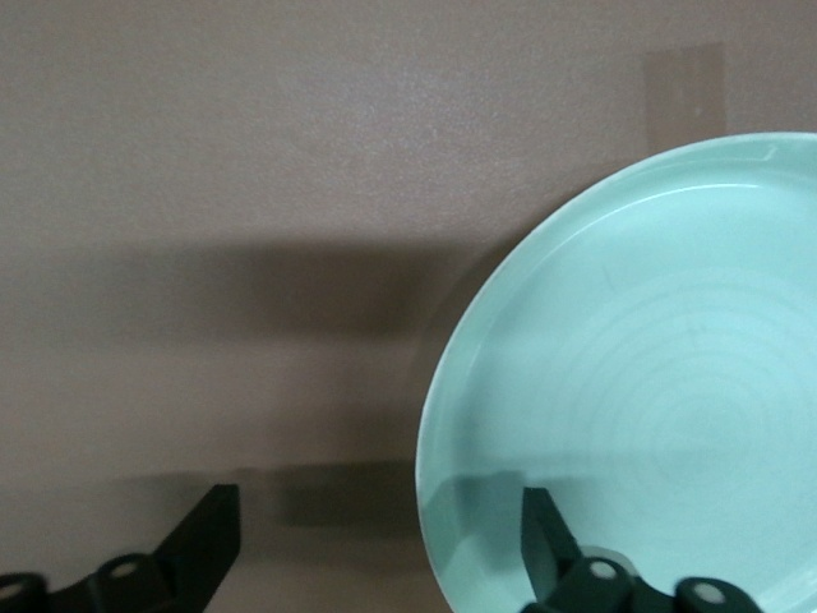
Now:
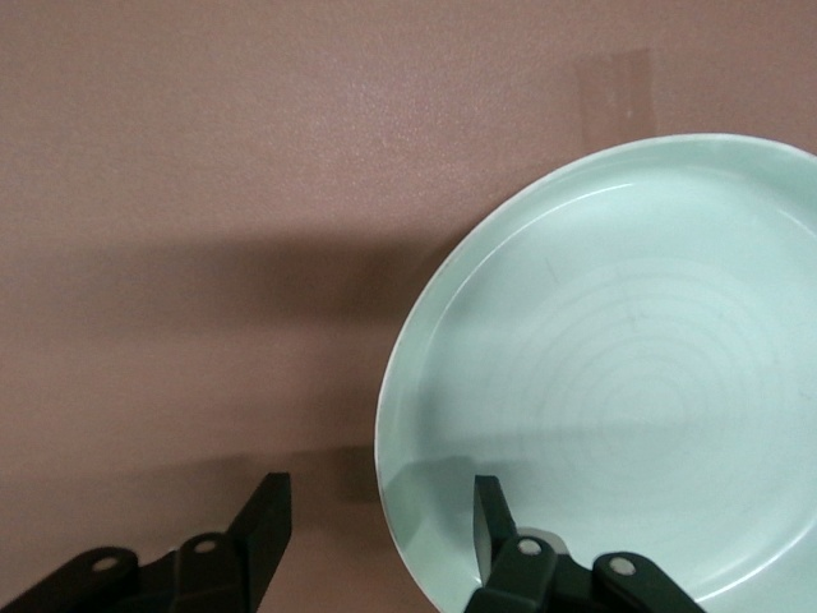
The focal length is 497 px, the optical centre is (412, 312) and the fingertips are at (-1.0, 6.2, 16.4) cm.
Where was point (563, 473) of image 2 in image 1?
[611, 493]
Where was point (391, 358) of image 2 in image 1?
[438, 366]
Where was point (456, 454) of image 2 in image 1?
[500, 469]
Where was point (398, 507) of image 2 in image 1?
[438, 525]
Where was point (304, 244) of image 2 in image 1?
[344, 242]
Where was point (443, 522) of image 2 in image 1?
[484, 542]
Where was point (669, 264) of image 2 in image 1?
[735, 275]
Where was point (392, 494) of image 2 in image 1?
[433, 512]
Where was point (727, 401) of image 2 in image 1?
[790, 424]
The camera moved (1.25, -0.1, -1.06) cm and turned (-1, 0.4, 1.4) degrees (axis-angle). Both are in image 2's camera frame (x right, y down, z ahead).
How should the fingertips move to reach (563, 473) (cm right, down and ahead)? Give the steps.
Match in image 1: (611, 493)
Lens distortion: small
With the camera's turn undone = (611, 493) rotated by (1, -0.4, -1.4) degrees = (610, 478)
Disparity in x = 610 − 563 = 47 px
Pixels from centre = 610 − 412 = 198 px
Depth = (focal length × move right − pixels from centre × move ahead) / disparity = (497 × 1.25 − 198 × (-1.06)) / 47 = (621.25 − (-209.88)) / 47 = 831.13 / 47 = 17.7 cm
Right of the camera = (x − centre x) × depth / focal length = (563 − 412) × 17.7 / 497 = 5.4 cm
Down from the camera = (y − centre y) × depth / focal length = (473 − 312) × 17.7 / 497 = 5.7 cm
From the fingertips = (right, down, depth) − fingertips = (5.4, 5.7, 17.7) − (-1.0, 6.2, 16.4) = (6.4, -0.5, 1.3) cm
Between the fingers? no
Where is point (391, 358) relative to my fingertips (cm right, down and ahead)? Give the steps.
Match in image 1: (438, 366)
Lens distortion: small
With the camera's turn undone = (438, 366) rotated by (1, -0.4, -1.4) degrees = (436, 357)
Disparity in x = 436 − 391 = 45 px
Pixels from centre = 436 − 412 = 24 px
Depth = (focal length × move right − pixels from centre × move ahead) / disparity = (497 × 1.25 − 24 × (-1.06)) / 45 = (621.25 − (-25.44)) / 45 = 646.69 / 45 = 14.4 cm
Right of the camera = (x − centre x) × depth / focal length = (391 − 412) × 14.4 / 497 = -0.6 cm
Down from the camera = (y − centre y) × depth / focal length = (358 − 312) × 14.4 / 497 = 1.3 cm
From the fingertips = (right, down, depth) − fingertips = (-0.6, 1.3, 14.4) − (-1.0, 6.2, 16.4) = (0.4, -4.9, -2.0) cm
Between the fingers? no
